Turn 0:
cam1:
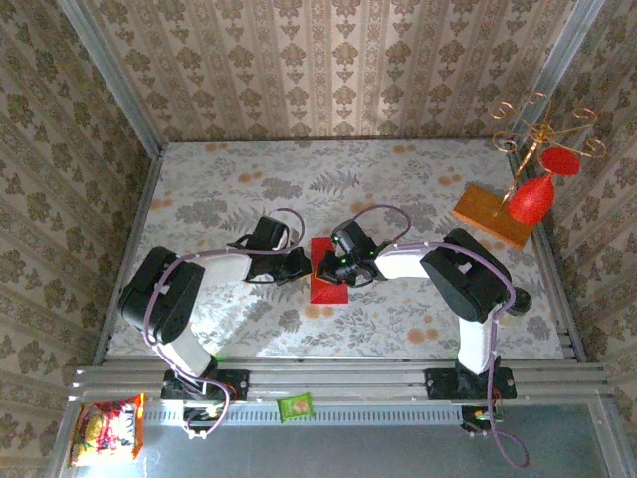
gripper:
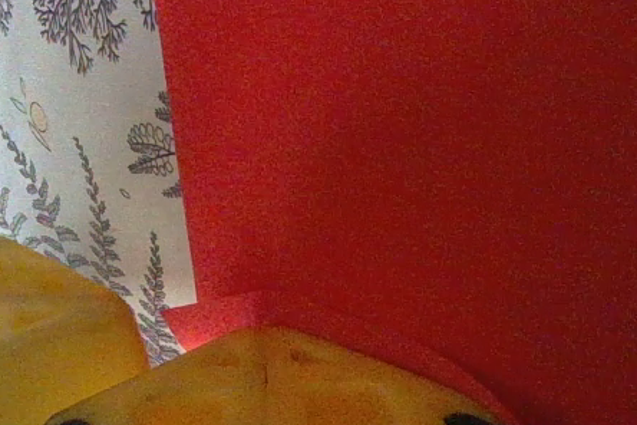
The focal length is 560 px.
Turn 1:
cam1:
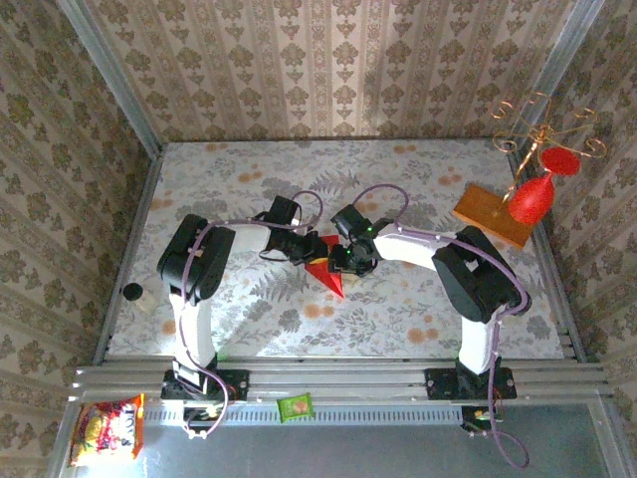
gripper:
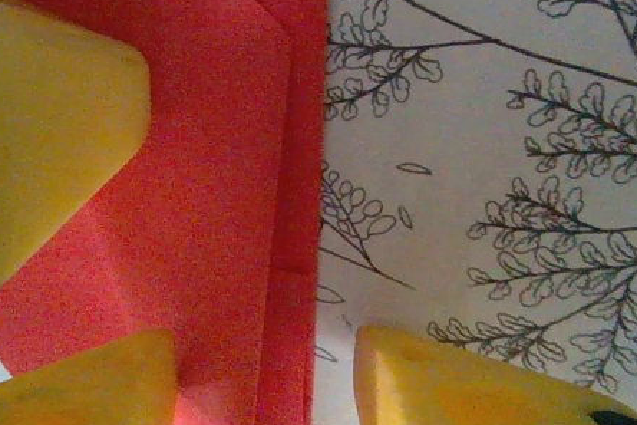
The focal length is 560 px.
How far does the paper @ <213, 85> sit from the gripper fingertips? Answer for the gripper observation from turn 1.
0.045 metres
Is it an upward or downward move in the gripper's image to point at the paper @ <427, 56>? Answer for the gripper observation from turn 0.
Up
